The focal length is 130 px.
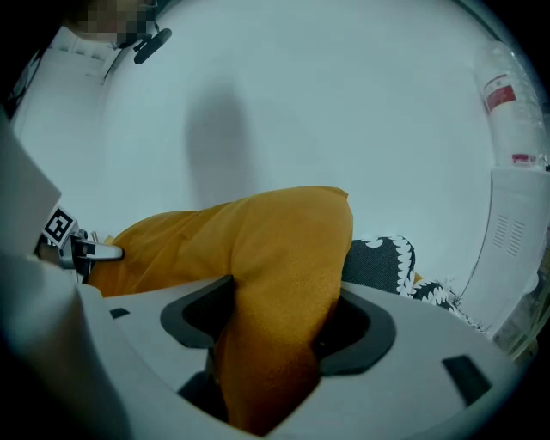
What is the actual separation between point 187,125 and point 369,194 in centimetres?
53.5

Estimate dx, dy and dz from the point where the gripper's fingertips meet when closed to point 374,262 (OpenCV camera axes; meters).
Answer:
(0.215, 0.042, 0.124)

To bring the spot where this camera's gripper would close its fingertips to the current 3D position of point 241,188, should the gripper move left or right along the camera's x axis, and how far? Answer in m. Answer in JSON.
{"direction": "left", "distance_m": 0.082}

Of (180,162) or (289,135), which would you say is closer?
(289,135)

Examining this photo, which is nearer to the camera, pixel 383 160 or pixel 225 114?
pixel 383 160

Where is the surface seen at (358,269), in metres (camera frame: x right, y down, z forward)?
(0.172, 0.108, 0.235)

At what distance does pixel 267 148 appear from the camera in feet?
0.91

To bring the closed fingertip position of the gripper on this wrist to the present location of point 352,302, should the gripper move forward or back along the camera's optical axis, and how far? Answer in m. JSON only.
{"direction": "back", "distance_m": 0.056}

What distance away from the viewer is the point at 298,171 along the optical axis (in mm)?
277

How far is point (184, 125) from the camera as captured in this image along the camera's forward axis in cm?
30.3

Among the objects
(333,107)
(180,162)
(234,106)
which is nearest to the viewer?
(333,107)

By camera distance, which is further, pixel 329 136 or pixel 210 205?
pixel 210 205

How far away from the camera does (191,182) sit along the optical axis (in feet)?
1.12

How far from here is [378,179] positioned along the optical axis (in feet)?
0.80

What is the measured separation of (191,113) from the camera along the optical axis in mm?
289

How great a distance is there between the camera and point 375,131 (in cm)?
21.8

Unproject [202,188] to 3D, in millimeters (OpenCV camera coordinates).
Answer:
(-212, -83, 336)

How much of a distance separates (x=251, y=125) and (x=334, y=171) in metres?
0.22

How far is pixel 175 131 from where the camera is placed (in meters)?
0.31

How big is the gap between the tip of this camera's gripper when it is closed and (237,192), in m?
0.26

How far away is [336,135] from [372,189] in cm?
14.5

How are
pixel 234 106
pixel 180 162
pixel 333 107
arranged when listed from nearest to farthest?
pixel 333 107 < pixel 234 106 < pixel 180 162

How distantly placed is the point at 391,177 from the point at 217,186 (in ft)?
1.42

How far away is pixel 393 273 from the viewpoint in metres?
0.21

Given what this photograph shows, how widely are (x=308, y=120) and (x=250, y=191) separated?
212 mm

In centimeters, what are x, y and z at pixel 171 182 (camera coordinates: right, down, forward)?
(-35.2, -11.8, 35.8)

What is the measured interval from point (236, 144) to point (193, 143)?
14.8 centimetres
